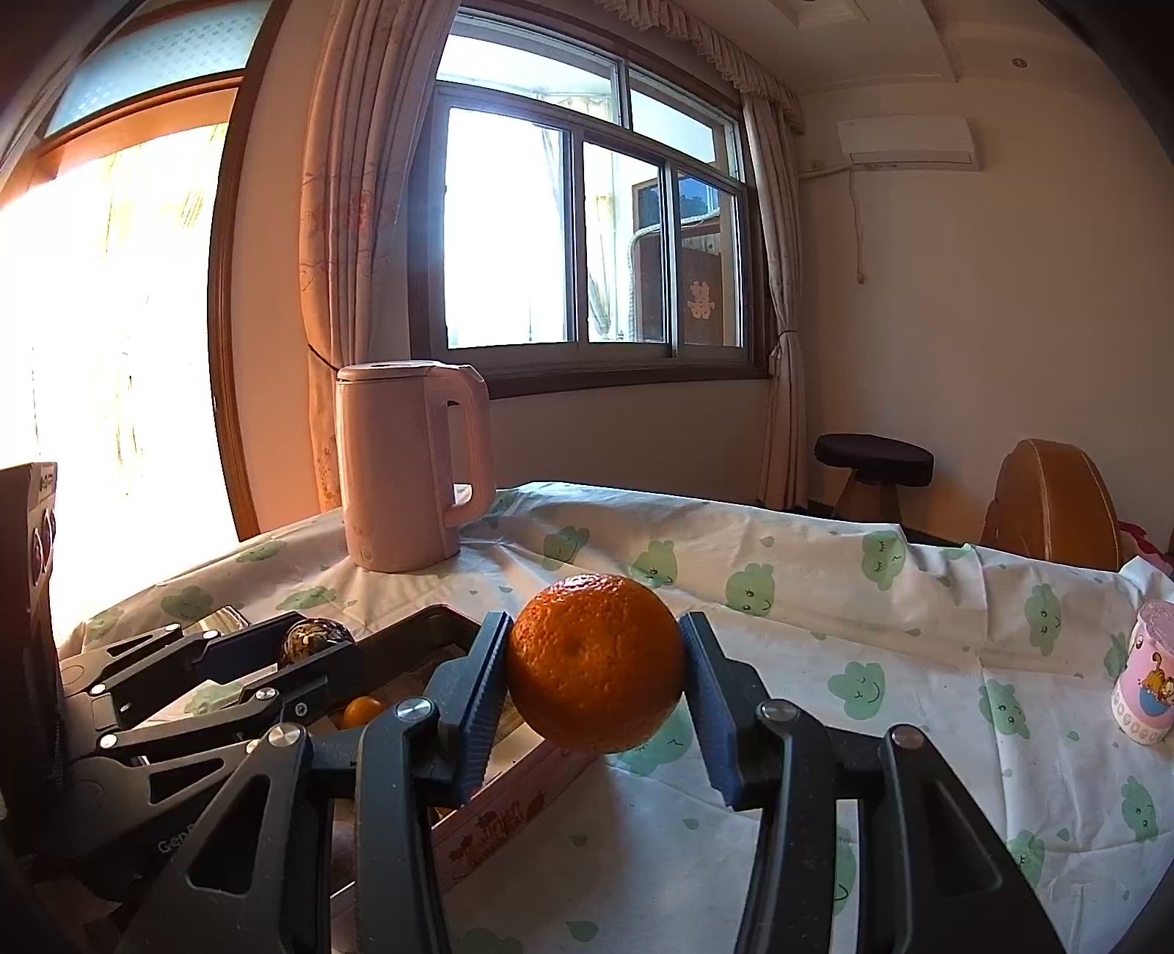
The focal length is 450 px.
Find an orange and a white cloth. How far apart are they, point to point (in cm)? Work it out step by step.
Orange: pixel (593, 654), depth ~ 9.5 cm
White cloth: pixel (637, 859), depth ~ 16.2 cm
Gap across the image ~ 13.4 cm
Depth gap = 16.2 - 9.5 = 6.7 cm
Straight-line distance = sqrt(gap across the image**2 + depth gap**2) = sqrt(13.4**2 + 6.7**2) = 15.0 cm
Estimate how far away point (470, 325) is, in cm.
126.3
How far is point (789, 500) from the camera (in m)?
2.281
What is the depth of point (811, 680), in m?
0.274
